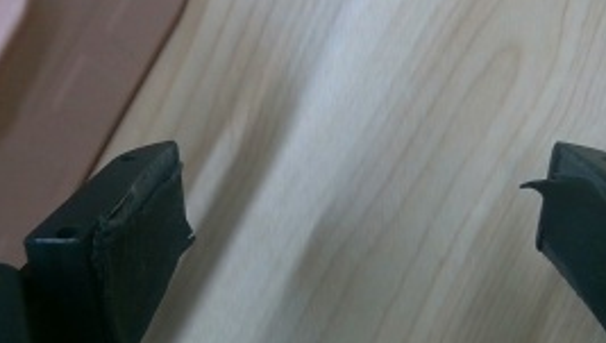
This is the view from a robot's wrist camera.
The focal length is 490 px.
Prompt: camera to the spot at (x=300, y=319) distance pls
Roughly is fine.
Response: Its depth is about 5 in.

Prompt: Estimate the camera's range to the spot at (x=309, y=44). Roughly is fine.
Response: Maybe 6 in.

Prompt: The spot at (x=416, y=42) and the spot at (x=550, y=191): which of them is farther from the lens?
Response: The farther one is the spot at (x=416, y=42).

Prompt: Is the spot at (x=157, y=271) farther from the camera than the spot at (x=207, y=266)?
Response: No

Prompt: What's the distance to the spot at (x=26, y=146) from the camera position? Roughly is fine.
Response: Looks like 5 in.

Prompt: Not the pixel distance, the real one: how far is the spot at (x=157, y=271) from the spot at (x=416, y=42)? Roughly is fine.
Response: Straight line: 4 in.

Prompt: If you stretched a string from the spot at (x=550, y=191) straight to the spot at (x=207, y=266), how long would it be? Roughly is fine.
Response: Approximately 3 in.

